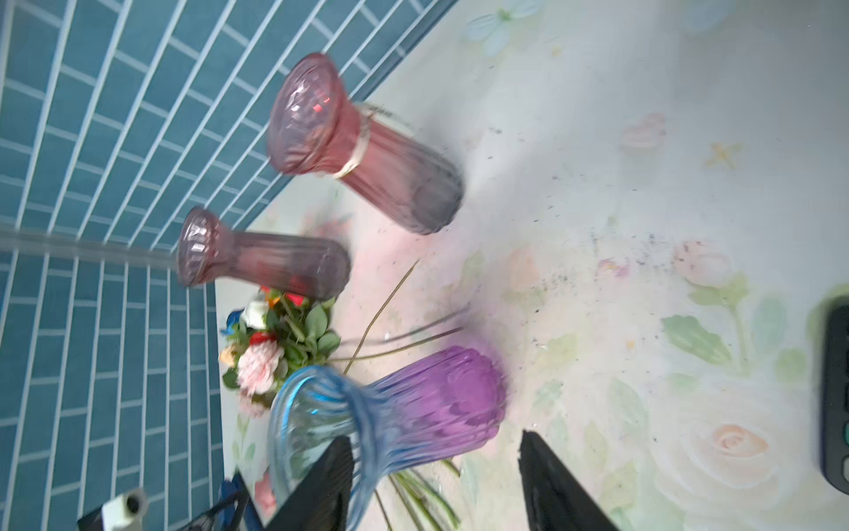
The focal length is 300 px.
If the gripper ignored the item closer to the image's bottom edge, which of the vase at <325, 139> or the pink bloom at <263, 494> would it pick?
the vase
If the vase at <325, 139> and the pink rose at <258, 362> were towed in a line straight toward the camera, would the vase at <325, 139> be in front?
yes
Scanning this photo from bottom to top, which do you reach first, the pink rose at <258, 362> or the vase at <325, 139>?
the pink rose
Does the left half of the photo contain more or less of the pink bloom at <263, 494> than the right half?
more
If this photo were rotated 180 degrees, which side would the pink bloom at <263, 494> be on, left or right?
right
